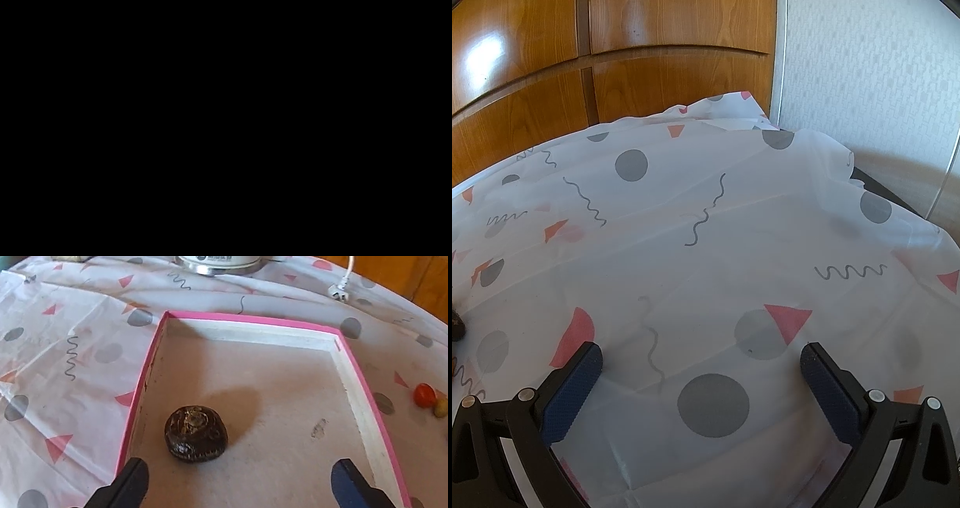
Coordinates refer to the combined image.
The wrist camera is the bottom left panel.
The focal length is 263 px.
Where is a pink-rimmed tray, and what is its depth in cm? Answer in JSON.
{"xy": [363, 385], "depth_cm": 21.5}
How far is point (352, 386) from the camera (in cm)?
23.2
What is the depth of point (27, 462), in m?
0.147
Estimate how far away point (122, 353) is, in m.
0.241
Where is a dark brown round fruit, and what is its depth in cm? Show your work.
Position in the image: (195, 434)
Opposite edges: (164, 438), (226, 430)
Apparent span = √((226 − 164)² + (438 − 430)²) = 63 px
Physical span ≈ 4.1 cm
Distance from the camera = focal length × physical span / apparent span = 263 × 4.1 / 63 = 17.1 cm
